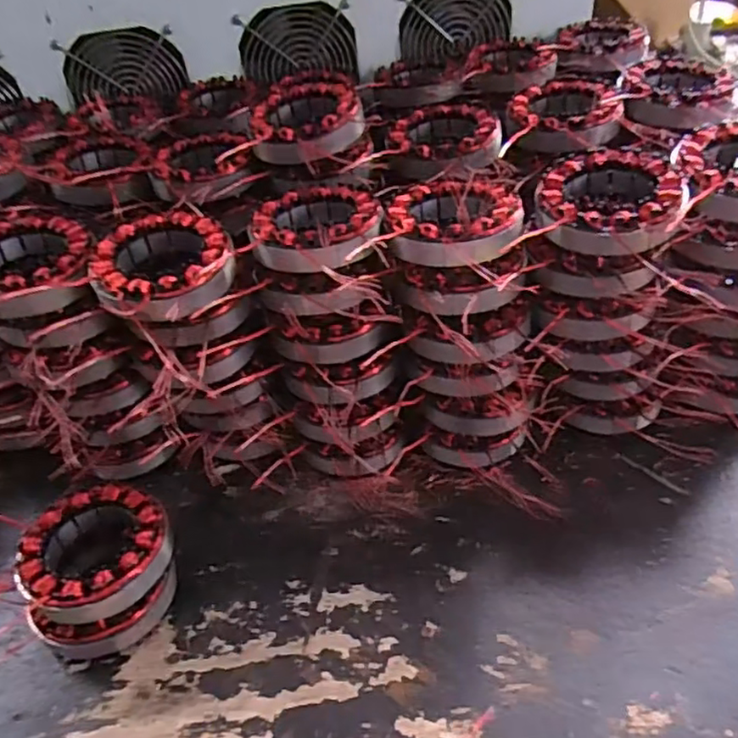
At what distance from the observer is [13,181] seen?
1.665 feet

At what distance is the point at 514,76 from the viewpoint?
59.3 cm

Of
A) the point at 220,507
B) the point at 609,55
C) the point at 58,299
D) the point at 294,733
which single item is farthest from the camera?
the point at 609,55

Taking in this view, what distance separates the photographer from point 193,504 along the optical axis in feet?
1.625

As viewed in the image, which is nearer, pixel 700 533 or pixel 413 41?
pixel 700 533

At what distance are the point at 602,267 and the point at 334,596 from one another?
0.884 feet

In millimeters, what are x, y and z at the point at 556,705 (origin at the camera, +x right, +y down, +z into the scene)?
(103, 184, 352)

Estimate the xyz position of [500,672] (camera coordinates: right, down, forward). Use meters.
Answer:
(0.076, 0.174, 0.370)

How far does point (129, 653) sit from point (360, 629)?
0.472ft

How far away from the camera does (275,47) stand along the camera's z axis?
2.073 ft

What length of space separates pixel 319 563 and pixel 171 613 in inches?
3.91

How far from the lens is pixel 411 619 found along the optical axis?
1.310ft

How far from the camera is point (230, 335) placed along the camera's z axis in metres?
0.433

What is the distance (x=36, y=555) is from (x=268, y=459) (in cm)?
16.8

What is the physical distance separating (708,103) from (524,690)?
17.09 inches

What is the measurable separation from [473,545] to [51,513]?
0.901 feet

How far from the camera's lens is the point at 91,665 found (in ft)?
1.309

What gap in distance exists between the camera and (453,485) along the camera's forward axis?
1.558ft

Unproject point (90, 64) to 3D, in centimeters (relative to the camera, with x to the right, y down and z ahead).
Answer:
(-26.5, -29.0, 61.3)

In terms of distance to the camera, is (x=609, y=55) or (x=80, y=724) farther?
(x=609, y=55)

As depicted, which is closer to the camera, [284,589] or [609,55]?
[284,589]

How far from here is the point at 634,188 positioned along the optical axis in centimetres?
42.0

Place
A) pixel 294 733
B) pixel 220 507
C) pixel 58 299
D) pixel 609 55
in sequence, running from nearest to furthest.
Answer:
pixel 294 733
pixel 58 299
pixel 220 507
pixel 609 55
